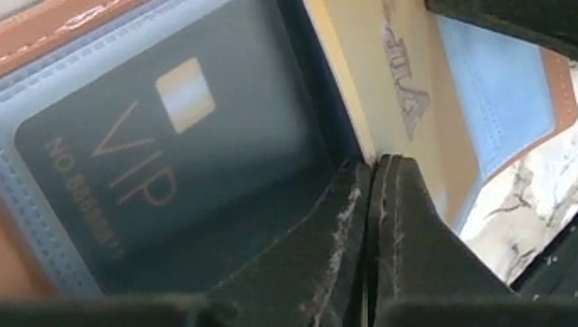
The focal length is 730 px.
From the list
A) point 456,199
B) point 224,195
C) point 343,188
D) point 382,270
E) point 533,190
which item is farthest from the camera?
point 533,190

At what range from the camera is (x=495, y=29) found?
0.159 m

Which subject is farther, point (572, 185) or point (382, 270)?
point (572, 185)

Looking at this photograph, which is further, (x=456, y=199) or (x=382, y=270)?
(x=456, y=199)

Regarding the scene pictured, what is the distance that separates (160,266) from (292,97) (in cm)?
3.9

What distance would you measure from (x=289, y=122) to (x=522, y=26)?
5.7cm

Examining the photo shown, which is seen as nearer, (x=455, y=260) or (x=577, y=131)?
(x=455, y=260)

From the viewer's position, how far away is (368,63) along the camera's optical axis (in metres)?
0.141

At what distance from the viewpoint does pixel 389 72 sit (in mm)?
147

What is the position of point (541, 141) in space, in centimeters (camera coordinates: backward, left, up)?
(-20.9, -7.4, 0.6)

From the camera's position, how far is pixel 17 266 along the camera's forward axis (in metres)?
0.131

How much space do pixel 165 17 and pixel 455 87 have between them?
73mm

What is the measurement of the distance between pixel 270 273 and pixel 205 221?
0.053 m

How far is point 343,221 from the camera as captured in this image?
0.349ft

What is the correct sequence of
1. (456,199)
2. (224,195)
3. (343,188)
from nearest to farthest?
(343,188), (224,195), (456,199)

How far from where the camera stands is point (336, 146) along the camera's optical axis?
0.505ft

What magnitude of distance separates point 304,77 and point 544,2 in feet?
0.180

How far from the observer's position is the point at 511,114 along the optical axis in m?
0.193

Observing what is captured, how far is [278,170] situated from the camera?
14.7 cm

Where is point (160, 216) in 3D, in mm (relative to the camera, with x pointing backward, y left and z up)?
(-136, 22, -9)

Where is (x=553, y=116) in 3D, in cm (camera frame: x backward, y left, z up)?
(-20.9, -7.8, 1.4)

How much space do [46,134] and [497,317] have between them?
0.104 meters

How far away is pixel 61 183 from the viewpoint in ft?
0.418
